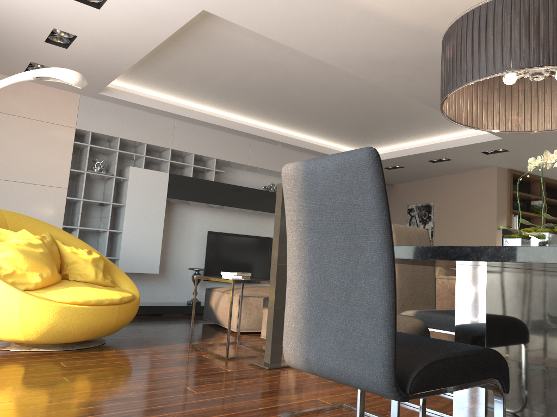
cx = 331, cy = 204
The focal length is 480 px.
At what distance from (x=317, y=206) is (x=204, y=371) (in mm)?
2188

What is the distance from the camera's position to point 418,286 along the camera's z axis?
279 cm

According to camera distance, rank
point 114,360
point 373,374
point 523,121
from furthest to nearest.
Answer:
point 114,360 → point 523,121 → point 373,374

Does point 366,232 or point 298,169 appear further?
point 298,169

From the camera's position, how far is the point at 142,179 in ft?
19.4

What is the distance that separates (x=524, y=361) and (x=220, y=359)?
2.28 metres

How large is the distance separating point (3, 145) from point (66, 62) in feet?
3.92

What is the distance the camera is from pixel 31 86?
5.18 metres

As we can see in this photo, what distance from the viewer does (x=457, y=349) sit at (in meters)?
1.25

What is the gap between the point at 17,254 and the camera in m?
3.24

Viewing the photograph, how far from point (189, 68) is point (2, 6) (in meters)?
1.73

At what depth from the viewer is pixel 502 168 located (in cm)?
789

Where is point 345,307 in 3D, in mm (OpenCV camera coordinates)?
(35, 248, 1148)

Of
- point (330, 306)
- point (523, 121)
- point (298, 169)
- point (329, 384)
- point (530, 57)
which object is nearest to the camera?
point (330, 306)

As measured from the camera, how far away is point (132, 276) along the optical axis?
6.12m

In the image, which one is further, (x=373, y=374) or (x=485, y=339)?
(x=485, y=339)

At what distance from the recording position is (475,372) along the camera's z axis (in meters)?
1.24

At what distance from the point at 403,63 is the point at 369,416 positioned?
118 inches

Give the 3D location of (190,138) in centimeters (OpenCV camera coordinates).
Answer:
(-187, -87, 636)

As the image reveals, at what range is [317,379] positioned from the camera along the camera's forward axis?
2.94m

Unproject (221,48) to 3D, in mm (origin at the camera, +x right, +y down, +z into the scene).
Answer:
(-1041, -1473, 4534)

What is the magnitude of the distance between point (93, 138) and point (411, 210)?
19.1ft

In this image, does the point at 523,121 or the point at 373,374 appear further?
the point at 523,121
